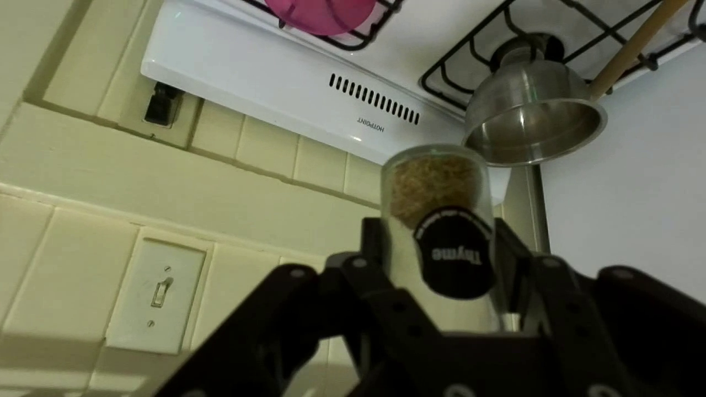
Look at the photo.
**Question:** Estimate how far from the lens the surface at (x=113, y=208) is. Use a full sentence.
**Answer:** The depth of the surface at (x=113, y=208) is 44.7 centimeters.

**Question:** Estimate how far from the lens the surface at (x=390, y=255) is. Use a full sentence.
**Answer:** The depth of the surface at (x=390, y=255) is 14.7 centimeters.

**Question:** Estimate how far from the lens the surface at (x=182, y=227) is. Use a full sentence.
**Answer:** The depth of the surface at (x=182, y=227) is 47.7 centimeters.

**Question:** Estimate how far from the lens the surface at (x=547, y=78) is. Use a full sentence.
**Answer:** The depth of the surface at (x=547, y=78) is 46.5 centimeters.

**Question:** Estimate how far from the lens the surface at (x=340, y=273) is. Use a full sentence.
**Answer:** The depth of the surface at (x=340, y=273) is 12.2 centimeters.

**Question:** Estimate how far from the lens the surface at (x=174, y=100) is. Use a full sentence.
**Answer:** The depth of the surface at (x=174, y=100) is 51.6 centimeters.

